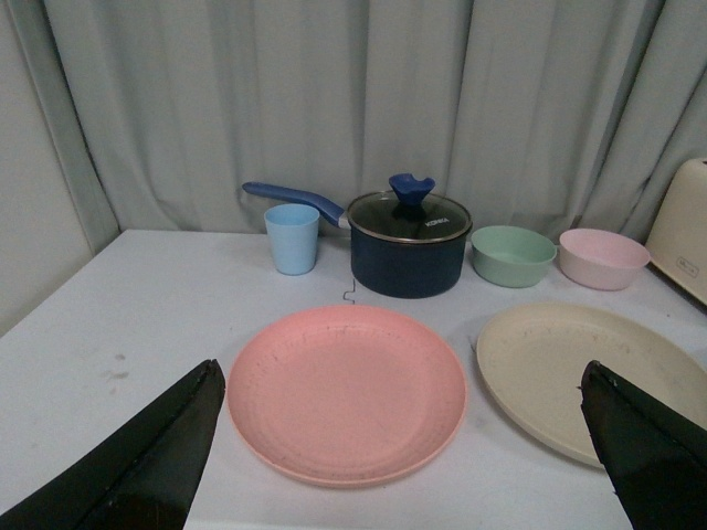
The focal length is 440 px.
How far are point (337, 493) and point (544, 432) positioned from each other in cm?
18.1

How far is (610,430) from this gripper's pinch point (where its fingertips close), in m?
0.05

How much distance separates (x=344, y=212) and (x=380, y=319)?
0.645ft

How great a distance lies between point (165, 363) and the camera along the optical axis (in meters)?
0.48

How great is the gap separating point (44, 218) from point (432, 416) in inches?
21.67

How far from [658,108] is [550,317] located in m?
0.33

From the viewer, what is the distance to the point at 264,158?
0.64m

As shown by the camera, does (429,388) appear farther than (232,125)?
No

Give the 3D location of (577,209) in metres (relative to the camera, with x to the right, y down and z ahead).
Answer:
(0.344, -0.096, 0.675)

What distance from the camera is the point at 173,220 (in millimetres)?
728

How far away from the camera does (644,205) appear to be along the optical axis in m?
0.67

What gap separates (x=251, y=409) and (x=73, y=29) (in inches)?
20.54

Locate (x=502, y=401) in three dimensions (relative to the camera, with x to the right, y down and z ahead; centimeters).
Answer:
(13.6, 11.9, 40.2)

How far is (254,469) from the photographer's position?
0.37 metres

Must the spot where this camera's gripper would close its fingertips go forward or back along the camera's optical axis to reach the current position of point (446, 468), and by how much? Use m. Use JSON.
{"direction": "forward", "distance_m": 0.270}

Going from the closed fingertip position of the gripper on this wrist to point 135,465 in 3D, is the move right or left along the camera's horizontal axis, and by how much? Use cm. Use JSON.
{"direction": "left", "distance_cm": 4.3}

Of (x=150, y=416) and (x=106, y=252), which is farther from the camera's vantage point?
(x=106, y=252)

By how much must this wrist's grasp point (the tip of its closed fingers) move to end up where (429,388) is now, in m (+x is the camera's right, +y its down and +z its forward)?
(0.066, 0.095, 0.337)

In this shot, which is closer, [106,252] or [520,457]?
[520,457]

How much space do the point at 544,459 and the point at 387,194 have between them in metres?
0.40

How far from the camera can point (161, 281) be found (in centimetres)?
61.2

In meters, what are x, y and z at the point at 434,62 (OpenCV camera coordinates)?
(0.104, -0.267, 0.559)

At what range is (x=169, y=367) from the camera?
47.1cm

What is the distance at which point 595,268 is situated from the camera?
1.959 ft

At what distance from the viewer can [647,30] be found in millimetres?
548

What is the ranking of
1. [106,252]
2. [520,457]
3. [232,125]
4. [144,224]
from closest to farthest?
[520,457] → [232,125] → [106,252] → [144,224]

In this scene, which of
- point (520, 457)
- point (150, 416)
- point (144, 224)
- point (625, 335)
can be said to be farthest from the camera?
point (144, 224)
